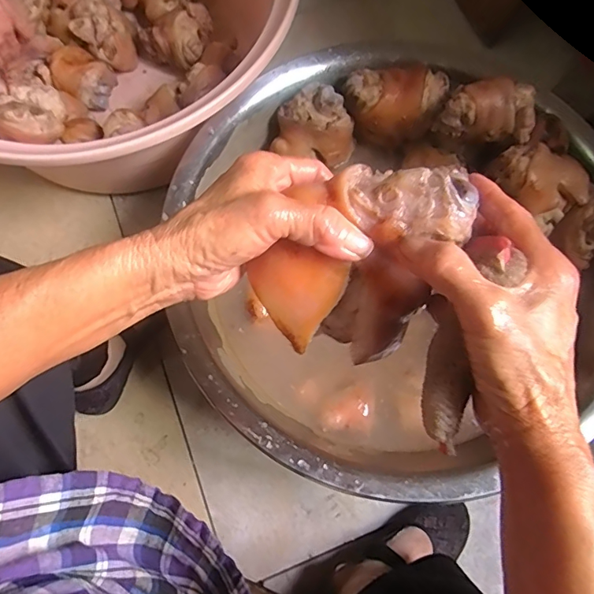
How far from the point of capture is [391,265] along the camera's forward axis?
0.239 metres

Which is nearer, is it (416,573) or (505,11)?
(416,573)

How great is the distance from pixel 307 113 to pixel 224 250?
409 millimetres

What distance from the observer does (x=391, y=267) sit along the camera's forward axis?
0.240 metres

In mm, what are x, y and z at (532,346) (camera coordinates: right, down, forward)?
(97, 20, 194)

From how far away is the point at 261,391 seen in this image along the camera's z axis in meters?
0.543

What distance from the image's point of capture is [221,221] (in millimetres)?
220

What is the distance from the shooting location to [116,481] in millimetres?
318

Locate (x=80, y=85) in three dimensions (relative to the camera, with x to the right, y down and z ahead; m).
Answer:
(-0.325, -0.318, 0.706)

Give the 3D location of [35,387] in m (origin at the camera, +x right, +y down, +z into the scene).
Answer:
(-0.182, 0.063, 0.326)

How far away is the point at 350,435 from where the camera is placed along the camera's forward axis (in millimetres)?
534

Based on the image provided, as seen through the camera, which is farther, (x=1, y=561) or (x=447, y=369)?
(x=1, y=561)

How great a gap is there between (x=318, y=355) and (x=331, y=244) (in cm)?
35.1

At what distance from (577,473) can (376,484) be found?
283 mm

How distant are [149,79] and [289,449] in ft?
2.159

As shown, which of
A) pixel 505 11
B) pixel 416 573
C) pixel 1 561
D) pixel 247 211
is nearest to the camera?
pixel 247 211

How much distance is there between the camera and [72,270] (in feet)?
0.717

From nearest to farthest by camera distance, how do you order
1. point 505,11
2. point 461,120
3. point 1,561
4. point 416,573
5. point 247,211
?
point 247,211 → point 1,561 → point 416,573 → point 461,120 → point 505,11

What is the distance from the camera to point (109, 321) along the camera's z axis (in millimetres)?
235

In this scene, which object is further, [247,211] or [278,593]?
[278,593]

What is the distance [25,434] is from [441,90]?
1.791 ft

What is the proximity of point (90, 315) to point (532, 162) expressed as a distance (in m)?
0.469

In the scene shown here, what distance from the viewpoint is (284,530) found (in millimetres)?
579
